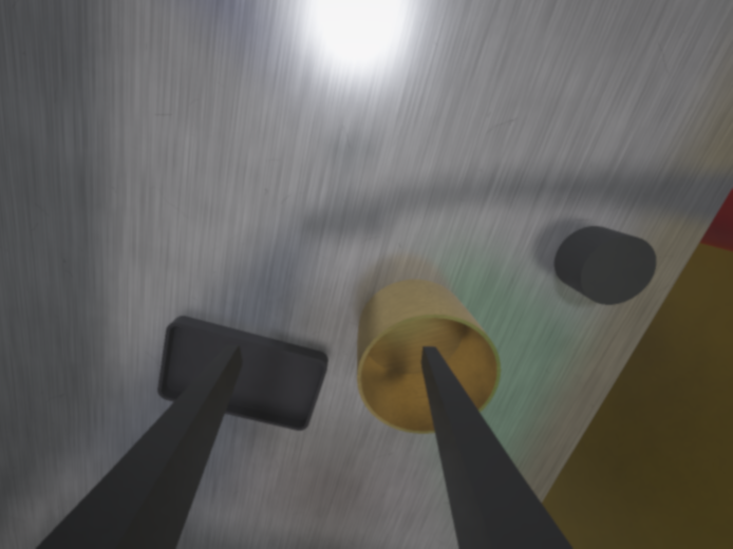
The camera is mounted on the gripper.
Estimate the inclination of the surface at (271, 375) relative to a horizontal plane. about 0°
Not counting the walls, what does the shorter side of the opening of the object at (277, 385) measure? about 7 centimetres
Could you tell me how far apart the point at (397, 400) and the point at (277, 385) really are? about 10 centimetres
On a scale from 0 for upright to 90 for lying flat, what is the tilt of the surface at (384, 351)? about 90°
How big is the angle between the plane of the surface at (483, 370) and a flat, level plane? about 89°
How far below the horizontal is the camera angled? about 69°
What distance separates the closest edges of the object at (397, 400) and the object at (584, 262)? about 7 centimetres
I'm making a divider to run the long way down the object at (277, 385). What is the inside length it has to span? about 12 centimetres
